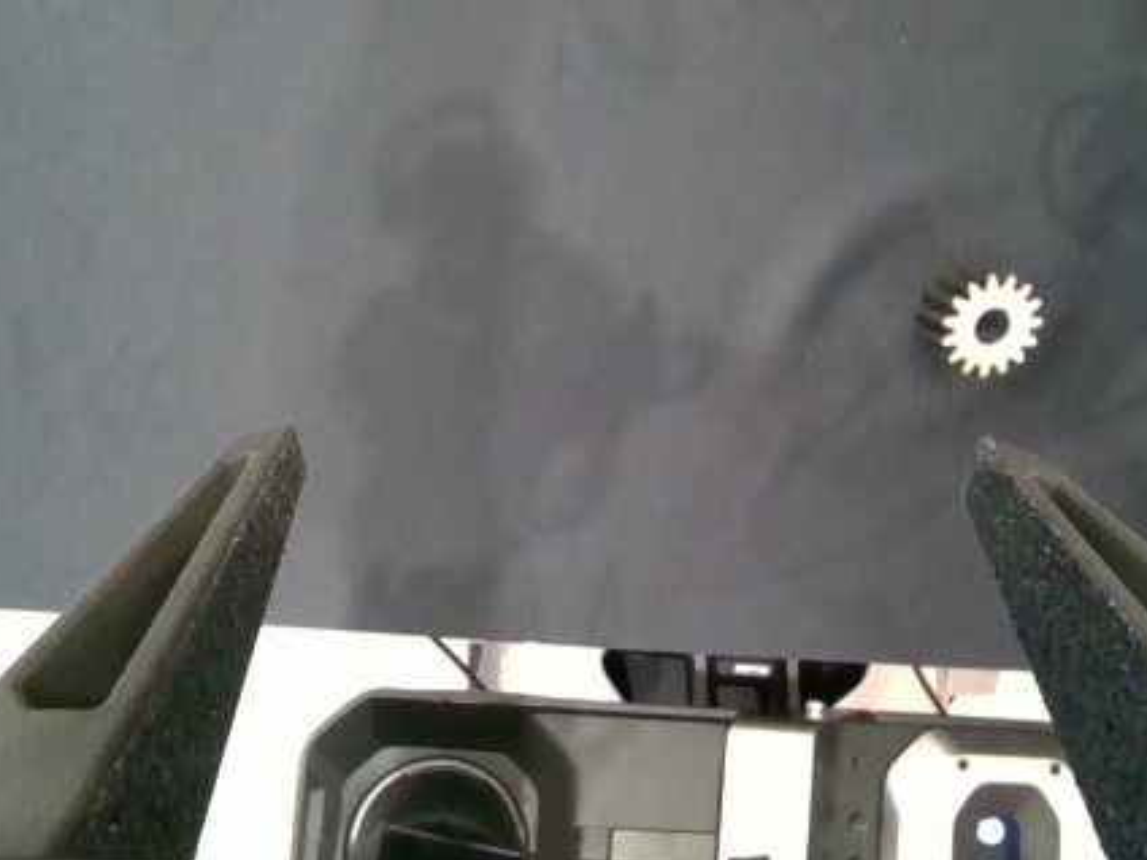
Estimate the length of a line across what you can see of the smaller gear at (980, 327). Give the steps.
True span ~ 4.0 cm
Edge pixels: (977, 280), (984, 377)
Apparent span = sqrt((984 - 977)**2 + (377 - 280)**2) = 97 px
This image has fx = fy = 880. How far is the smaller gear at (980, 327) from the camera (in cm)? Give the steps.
Distance = focal length * true span / apparent span = 880 * 4.0 / 97 = 36.3 cm
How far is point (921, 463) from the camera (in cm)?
40.1
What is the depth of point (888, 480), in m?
0.40
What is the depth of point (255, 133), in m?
0.33
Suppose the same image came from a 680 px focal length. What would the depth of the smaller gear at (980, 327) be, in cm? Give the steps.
Distance = focal length * true span / apparent span = 680 * 4.0 / 97 = 28.0 cm
